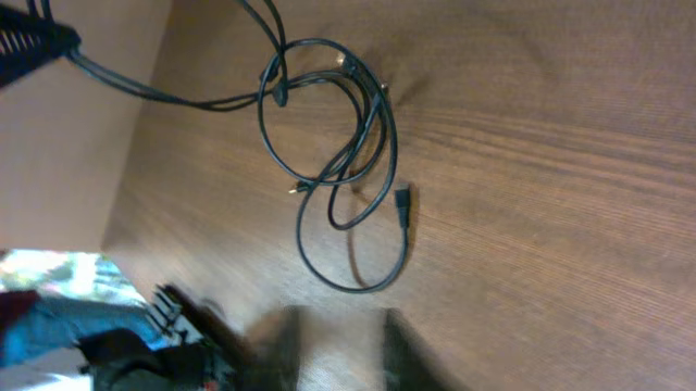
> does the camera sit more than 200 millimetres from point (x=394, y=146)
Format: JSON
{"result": true}
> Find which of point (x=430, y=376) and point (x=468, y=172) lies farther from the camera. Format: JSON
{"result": "point (x=468, y=172)"}
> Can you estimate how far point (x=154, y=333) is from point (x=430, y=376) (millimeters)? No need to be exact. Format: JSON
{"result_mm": 643}
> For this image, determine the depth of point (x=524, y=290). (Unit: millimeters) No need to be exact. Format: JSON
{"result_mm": 279}
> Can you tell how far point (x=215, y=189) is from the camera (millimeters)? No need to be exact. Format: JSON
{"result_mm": 581}
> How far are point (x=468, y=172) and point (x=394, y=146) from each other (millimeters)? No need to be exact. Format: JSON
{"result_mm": 80}
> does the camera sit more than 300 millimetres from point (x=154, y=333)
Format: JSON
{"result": true}
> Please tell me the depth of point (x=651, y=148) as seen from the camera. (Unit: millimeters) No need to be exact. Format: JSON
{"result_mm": 246}
